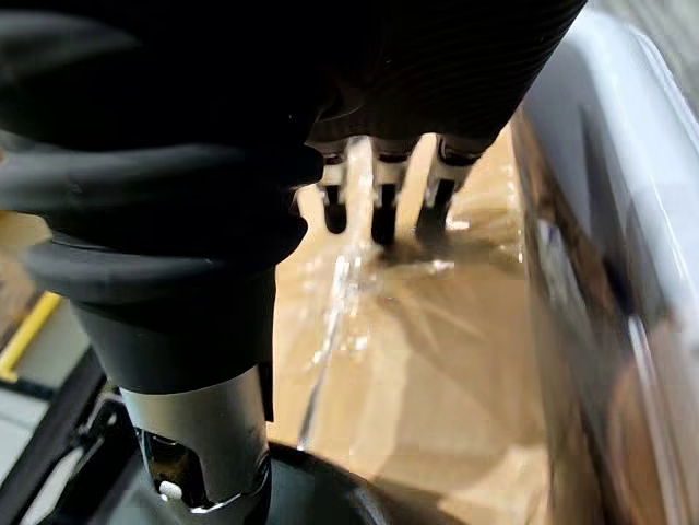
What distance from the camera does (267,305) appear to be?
0.068 m

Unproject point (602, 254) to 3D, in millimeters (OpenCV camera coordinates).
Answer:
(82, -7, 102)

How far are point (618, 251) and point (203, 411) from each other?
0.378 feet

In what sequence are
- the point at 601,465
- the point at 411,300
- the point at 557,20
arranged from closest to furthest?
the point at 557,20, the point at 601,465, the point at 411,300

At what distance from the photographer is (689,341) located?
65 millimetres

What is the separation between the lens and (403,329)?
0.140 m

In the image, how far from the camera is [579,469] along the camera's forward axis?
9.4cm

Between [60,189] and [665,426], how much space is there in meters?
0.127

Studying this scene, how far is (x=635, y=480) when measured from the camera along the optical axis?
3.22 inches

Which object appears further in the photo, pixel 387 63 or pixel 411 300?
pixel 411 300

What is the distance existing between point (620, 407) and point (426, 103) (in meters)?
0.096

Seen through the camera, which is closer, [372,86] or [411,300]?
[372,86]

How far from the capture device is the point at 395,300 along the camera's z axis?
5.84 inches

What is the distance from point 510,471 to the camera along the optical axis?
101 millimetres

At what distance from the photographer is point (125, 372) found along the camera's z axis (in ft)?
0.204

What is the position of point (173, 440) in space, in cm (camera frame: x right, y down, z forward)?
(-3.6, 3.6, 7.1)

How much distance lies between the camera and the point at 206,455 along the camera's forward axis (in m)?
0.074

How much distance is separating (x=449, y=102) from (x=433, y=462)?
11.0 cm

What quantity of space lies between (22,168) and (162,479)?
0.224 feet

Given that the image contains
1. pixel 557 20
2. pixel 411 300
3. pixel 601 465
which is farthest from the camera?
pixel 411 300

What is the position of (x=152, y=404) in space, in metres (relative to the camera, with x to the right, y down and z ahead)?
(-0.038, 0.026, 0.066)

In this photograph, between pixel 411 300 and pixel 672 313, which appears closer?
pixel 672 313

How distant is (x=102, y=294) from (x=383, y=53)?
66mm
